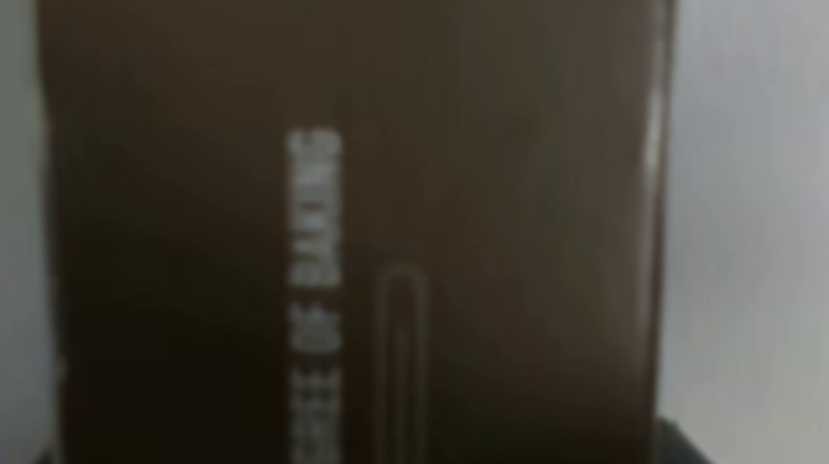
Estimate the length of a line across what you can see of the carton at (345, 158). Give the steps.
Real size ≈ 3.4 cm
Opposite edges: (47, 158), (663, 158)
Size in pixels = 663 − 47 = 616 px
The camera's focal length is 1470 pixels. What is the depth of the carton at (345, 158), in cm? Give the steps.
Distance from the camera = focal length × real size ÷ size in pixels = 1470 × 3.4 ÷ 616 = 8.1 cm
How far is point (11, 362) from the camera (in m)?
0.160
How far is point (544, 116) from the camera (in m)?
0.081
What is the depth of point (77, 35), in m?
0.081
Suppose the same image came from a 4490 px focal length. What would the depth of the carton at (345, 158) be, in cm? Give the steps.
Distance from the camera = focal length × real size ÷ size in pixels = 4490 × 3.4 ÷ 616 = 24.8 cm
